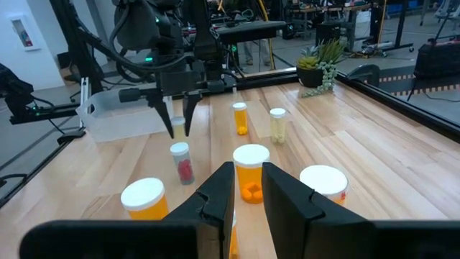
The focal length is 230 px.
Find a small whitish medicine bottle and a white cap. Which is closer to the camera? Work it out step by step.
Small whitish medicine bottle: at (277, 112), depth ≈ 40.3 cm
White cap: at (142, 193), depth ≈ 24.7 cm
Comparison: 24.7 < 40.3
Closer to the camera: white cap
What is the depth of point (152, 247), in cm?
3.6
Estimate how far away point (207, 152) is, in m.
0.44
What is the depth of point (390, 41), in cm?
436.4
